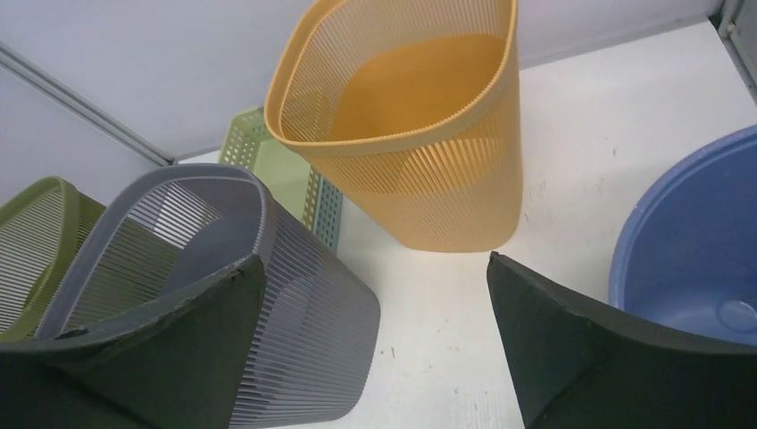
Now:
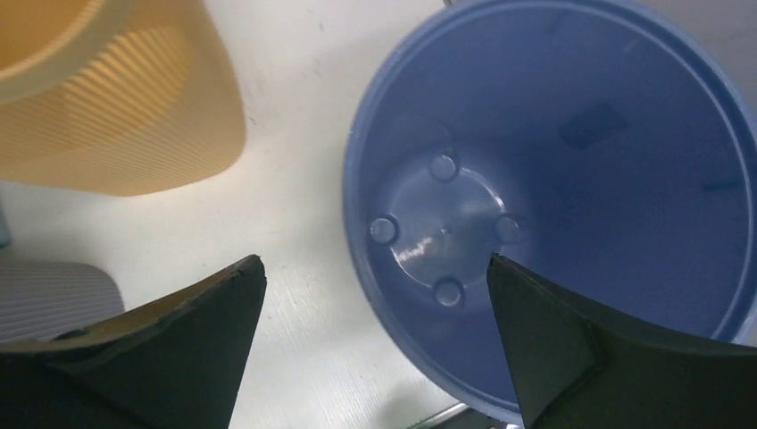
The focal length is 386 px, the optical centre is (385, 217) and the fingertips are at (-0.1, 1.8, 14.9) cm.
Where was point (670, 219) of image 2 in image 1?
out of view
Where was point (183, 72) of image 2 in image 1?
[489, 166]
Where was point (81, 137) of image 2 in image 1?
[403, 186]
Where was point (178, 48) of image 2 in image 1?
[493, 151]
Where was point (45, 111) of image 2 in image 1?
[394, 163]
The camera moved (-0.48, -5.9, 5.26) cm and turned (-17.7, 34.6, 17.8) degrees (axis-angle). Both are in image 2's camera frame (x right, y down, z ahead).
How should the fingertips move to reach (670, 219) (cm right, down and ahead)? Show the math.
Match in image 1: out of view, so can't triangulate
Depth ≈ 26.5 cm
Right of the camera = (x - centre x) * depth / focal length = (670 - 385) * 26.5 / 386 = 19.6 cm
Down from the camera = (y - centre y) * depth / focal length = (219 - 217) * 26.5 / 386 = 0.1 cm
From the fingertips = (right, down, depth) - fingertips = (19.6, 0.1, 26.5) - (-0.1, 1.8, 14.9) = (19.7, -1.7, 11.6) cm
Between the fingers? no
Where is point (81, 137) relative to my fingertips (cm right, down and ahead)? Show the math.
Match in image 1: (403, 186)
Lens distortion: small
Without the rotation = (403, 186) rotated by (17.7, -34.6, -17.8) degrees = (99, 76)
Shift in y = 76 - 137 = -61 px
Pixels from centre = 76 - 217 = -141 px
Depth = (focal length * move down - pixels from centre * move ahead) / shift = (386 * (-5.9) - (-141) * 5.26) / (-61) = (-2277.4 - (-741.66)) / (-61) = -1535.74 / (-61) = 25.2 cm
Right of the camera ≈ -20.4 cm
Down from the camera ≈ -5.3 cm
From the fingertips = (right, down, depth) - fingertips = (-20.4, -5.3, 25.2) - (-0.1, 1.8, 14.9) = (-20.3, -7.1, 10.3) cm
Between the fingers? no
